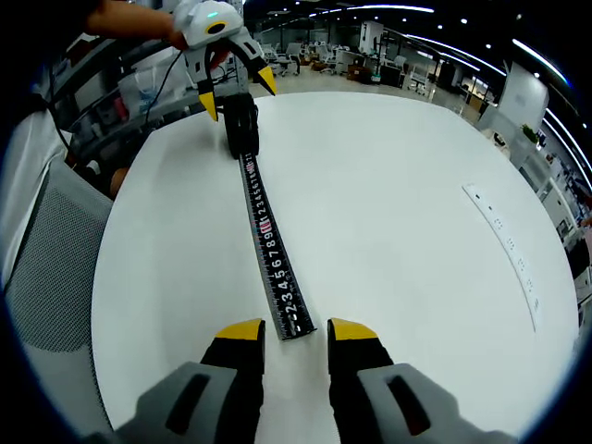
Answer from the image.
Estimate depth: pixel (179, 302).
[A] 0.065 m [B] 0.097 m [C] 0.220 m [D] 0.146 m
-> D
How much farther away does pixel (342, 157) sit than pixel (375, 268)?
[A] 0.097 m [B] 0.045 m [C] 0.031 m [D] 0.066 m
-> A
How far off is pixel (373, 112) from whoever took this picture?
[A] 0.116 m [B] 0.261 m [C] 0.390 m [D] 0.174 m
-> C
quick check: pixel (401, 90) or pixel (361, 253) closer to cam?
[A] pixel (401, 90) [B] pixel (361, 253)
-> B
